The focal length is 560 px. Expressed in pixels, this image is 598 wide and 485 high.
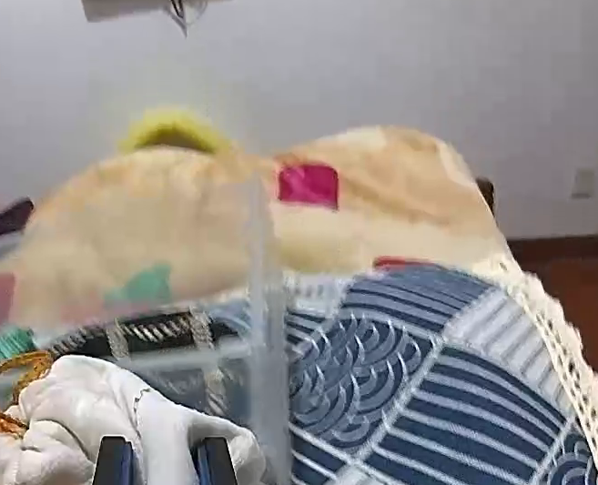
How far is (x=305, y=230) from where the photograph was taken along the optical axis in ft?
2.198

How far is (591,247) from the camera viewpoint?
5.674 feet

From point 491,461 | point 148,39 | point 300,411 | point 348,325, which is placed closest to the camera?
point 491,461

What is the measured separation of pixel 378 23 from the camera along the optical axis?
1449 mm

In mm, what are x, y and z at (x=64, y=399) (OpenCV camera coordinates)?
(-57, 38, 125)

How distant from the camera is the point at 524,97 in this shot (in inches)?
60.70

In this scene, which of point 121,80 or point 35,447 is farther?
point 121,80

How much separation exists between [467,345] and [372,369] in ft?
0.152

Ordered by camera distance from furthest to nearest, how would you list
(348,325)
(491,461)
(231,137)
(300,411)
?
(231,137)
(348,325)
(300,411)
(491,461)

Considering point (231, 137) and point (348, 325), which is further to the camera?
point (231, 137)

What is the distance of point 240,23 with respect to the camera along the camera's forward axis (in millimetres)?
1432

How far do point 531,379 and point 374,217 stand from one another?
502 millimetres

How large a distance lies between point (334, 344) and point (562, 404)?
120 millimetres

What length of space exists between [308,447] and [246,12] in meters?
1.389

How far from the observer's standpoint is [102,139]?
5.054ft

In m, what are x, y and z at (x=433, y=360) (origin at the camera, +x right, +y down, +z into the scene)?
(0.063, 0.052, 0.250)

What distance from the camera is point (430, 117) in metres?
1.563

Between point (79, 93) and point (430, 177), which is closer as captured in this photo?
point (430, 177)

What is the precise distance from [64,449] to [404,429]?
5.99 inches

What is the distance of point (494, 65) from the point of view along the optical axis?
150.2 cm

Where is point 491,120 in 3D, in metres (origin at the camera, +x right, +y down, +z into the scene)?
(0.579, -0.363, 1.569)

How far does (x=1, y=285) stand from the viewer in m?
0.334

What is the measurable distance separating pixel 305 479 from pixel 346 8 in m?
1.421
